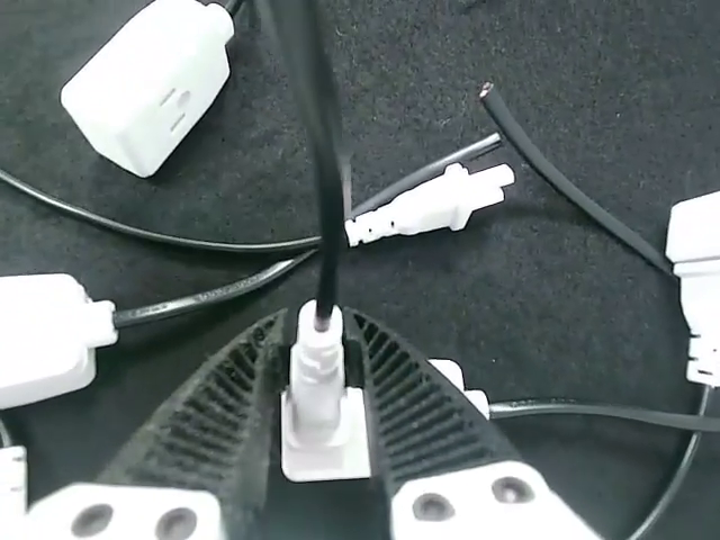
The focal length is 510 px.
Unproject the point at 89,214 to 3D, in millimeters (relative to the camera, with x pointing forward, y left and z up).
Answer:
(149, 77, 14)

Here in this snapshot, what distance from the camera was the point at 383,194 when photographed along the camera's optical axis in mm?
162

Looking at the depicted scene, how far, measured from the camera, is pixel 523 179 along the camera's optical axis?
0.174 m

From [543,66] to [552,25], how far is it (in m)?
0.019

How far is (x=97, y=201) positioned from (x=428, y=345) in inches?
4.28

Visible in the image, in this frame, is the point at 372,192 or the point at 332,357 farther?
the point at 372,192

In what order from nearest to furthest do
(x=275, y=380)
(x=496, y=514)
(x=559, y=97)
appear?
(x=496, y=514)
(x=275, y=380)
(x=559, y=97)

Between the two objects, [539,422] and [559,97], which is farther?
[559,97]

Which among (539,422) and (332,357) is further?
(539,422)

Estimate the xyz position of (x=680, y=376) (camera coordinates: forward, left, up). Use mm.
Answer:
(163, -103, -37)

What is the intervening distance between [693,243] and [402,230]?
93 mm

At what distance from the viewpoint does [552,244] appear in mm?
169

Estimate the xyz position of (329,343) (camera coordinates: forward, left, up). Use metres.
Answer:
(0.111, 0.005, -0.018)

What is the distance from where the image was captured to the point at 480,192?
15.3cm

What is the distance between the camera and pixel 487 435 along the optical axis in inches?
3.43

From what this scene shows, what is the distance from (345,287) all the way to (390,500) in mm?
86

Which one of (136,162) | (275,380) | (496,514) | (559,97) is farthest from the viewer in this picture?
(559,97)

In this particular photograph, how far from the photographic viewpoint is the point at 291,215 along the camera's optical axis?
16.1cm

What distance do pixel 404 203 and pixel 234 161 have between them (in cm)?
5.6

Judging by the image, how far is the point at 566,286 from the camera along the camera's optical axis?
0.544ft

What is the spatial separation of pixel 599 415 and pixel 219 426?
0.394ft

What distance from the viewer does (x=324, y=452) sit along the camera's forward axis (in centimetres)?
12.7

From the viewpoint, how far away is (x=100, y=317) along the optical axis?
0.132 meters
